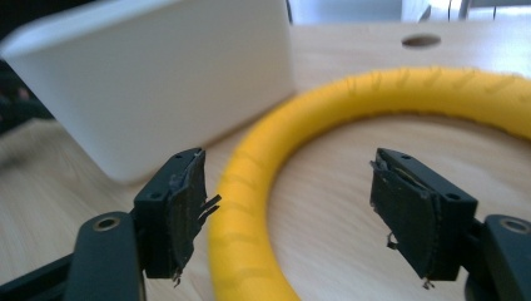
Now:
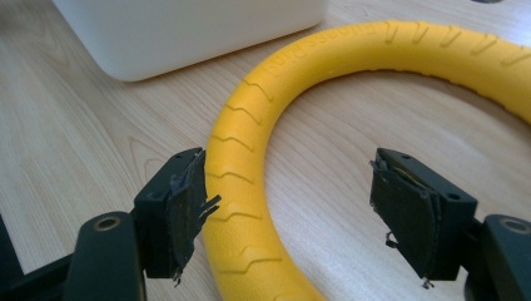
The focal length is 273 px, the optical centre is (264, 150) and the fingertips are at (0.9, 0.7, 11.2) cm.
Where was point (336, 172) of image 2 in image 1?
[339, 217]
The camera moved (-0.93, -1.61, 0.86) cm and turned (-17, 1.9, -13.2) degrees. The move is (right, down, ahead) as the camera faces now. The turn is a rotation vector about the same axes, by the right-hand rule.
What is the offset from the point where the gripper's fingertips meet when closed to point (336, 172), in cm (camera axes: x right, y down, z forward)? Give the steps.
Match in image 1: (339, 217)
Lens distortion: small
Without the rotation = (339, 217) rotated by (17, -1.9, 13.2) degrees = (320, 149)
Shift in y = 149 - 172 = -23 px
Pixels from centre = 149 - 150 = -1 px
Depth = (focal length * move down - pixels from centre * move ahead) / shift = (273 * (-1.61) - (-1) * 0.86) / (-23) = (-439.53 - (-0.86)) / (-23) = -438.67 / (-23) = 19.1 cm
Right of the camera = (x - centre x) * depth / focal length = (336 - 264) * 19.1 / 273 = 5.0 cm
Down from the camera = (y - centre y) * depth / focal length = (172 - 150) * 19.1 / 273 = 1.5 cm
From the fingertips = (right, down, depth) - fingertips = (5.0, 1.5, 19.1) - (0.9, 0.7, 11.2) = (4.1, 0.8, 7.9) cm
Would closing now pinch that exact spot? no
